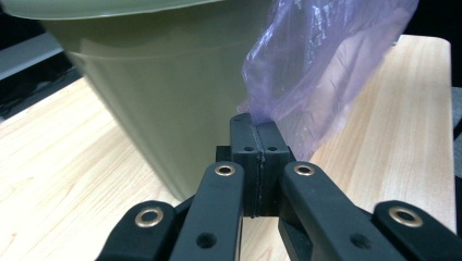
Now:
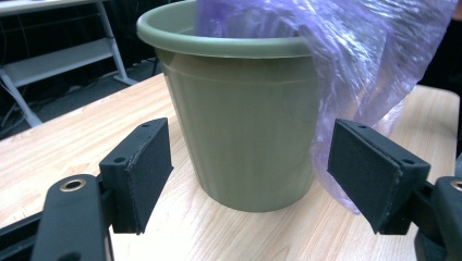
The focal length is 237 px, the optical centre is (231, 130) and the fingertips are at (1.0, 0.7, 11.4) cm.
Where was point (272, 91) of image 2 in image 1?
[205, 64]
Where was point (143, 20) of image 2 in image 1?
out of view
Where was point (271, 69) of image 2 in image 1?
[197, 28]
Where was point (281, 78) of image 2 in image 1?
[214, 42]
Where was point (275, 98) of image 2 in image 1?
[212, 73]
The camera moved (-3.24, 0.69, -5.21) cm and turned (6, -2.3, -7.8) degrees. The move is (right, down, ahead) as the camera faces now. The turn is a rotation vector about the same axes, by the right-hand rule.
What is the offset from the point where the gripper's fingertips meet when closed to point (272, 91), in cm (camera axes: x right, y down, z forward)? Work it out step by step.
Match in image 1: (205, 64)
Lens distortion: small
With the camera's turn undone = (205, 64) rotated by (-6, 2.3, 7.8) degrees = (222, 88)
Disparity in x = 222 - 272 = -50 px
Pixels from centre = 222 - 231 = -9 px
Depth = (focal length * move right - pixels from centre * move ahead) / disparity = (237 * (-3.24) - (-9) * (-5.21)) / (-50) = (-767.88 - 46.89) / (-50) = -814.77 / (-50) = 16.3 cm
Right of the camera = (x - centre x) * depth / focal length = (272 - 231) * 16.3 / 237 = 2.8 cm
Down from the camera = (y - centre y) * depth / focal length = (91 - 130) * 16.3 / 237 = -2.7 cm
Offset = (right, down, depth) - fingertips = (2.8, -2.7, 16.3) - (1.0, 0.7, 11.4) = (1.8, -3.4, 4.9) cm
Would closing now pinch that exact spot? no
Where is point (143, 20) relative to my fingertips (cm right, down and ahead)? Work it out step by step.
Match in image 1: out of view, so can't triangulate
Depth ≈ 20.7 cm
Right of the camera ≈ -7.7 cm
Down from the camera ≈ -9.8 cm
Offset = (right, down, depth) - fingertips = (-7.7, -9.8, 20.7) - (1.0, 0.7, 11.4) = (-8.7, -10.5, 9.3) cm
Would closing now pinch that exact spot? no
